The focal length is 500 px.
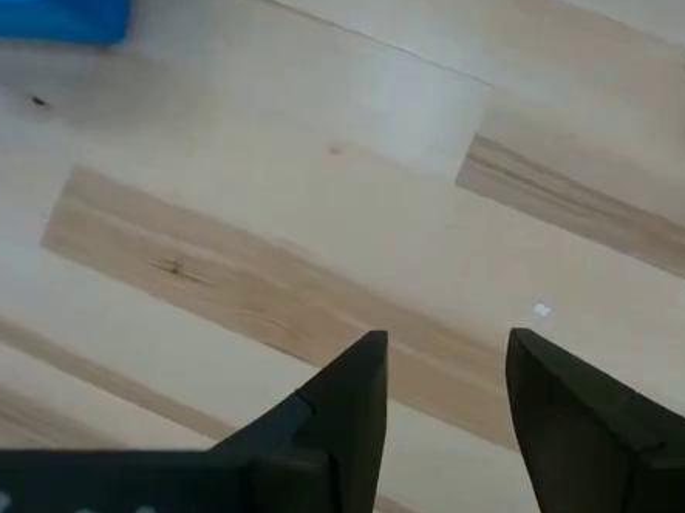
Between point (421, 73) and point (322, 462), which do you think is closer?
point (322, 462)

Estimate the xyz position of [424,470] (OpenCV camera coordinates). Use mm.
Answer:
(33, 87, 199)

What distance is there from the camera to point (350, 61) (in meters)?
0.212

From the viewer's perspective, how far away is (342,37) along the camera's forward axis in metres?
0.213

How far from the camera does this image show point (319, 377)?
0.079 m

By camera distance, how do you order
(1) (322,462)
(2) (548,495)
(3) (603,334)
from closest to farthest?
1. (1) (322,462)
2. (2) (548,495)
3. (3) (603,334)

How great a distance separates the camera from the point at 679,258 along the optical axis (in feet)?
0.613

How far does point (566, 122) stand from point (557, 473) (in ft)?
0.532

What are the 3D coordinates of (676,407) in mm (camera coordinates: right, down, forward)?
(133, 60, 184)

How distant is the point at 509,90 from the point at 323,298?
115mm

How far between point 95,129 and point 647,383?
0.829 feet

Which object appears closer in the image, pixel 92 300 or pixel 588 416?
pixel 588 416

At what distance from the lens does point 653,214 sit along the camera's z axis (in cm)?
18.9

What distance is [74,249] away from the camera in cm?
22.5

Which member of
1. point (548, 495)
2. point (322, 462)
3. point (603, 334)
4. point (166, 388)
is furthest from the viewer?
point (166, 388)

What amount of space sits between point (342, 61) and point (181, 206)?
0.298ft

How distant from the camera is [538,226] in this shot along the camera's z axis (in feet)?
0.644

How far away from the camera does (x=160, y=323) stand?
218 mm

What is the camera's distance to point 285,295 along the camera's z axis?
211mm

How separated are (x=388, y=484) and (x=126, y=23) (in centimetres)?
22.3

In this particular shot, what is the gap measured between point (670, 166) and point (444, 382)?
0.418ft

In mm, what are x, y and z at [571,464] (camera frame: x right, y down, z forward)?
(33, 30, 69)

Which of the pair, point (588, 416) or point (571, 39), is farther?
point (571, 39)
